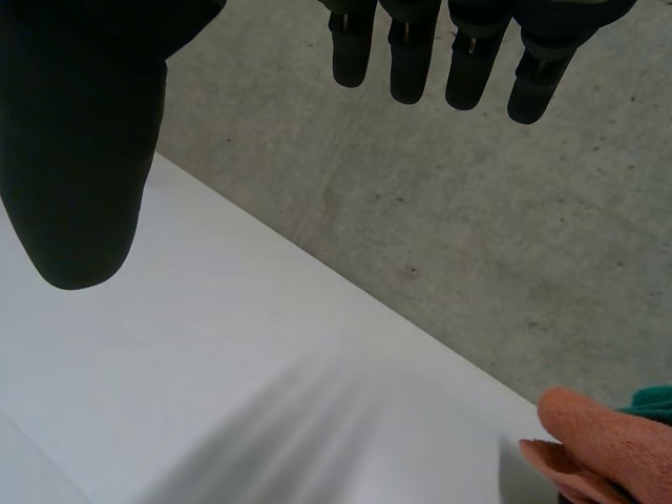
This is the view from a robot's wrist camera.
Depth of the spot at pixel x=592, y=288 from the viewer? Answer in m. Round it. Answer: about 0.60m
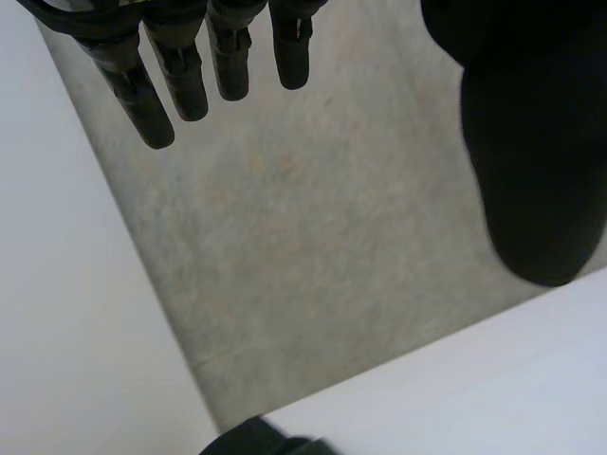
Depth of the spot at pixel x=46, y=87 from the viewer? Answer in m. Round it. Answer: about 0.63m
